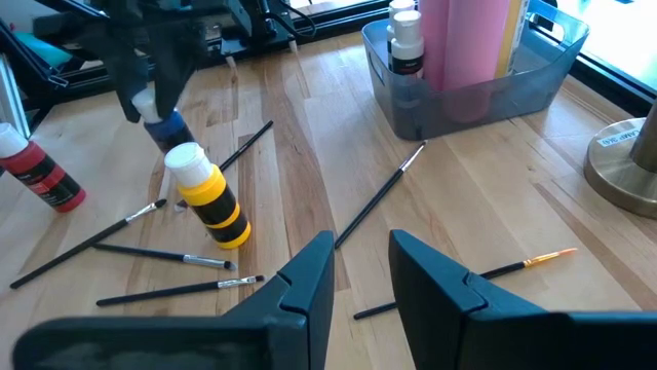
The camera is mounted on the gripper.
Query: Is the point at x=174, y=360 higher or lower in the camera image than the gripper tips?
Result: In the camera image, the point at x=174, y=360 appears lower than the gripper tips.
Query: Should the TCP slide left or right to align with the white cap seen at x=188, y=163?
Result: The answer is left.
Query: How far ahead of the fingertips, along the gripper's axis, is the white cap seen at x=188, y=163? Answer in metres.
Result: Around 0.123 metres forward.
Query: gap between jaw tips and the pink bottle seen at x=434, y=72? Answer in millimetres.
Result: roughly 285 millimetres
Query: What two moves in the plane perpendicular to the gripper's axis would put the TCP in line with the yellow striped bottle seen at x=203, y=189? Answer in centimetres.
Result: In the tool frame, pointing the fingers straight at the yellow striped bottle seen at x=203, y=189 calls for a shift of 10.8 centimetres left and 3.3 centimetres down.
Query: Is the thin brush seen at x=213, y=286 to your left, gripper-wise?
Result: Yes
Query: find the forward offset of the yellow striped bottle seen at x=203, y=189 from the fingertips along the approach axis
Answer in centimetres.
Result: 13.2 centimetres in the pointing direction.
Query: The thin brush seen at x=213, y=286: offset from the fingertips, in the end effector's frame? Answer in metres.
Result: In the end effector's own frame, reaching the thin brush seen at x=213, y=286 takes a move of 0.110 metres left, 0.115 metres down and 0.126 metres forward.
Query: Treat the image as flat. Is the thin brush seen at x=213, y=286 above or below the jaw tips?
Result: In the image, the thin brush seen at x=213, y=286 is below the jaw tips.
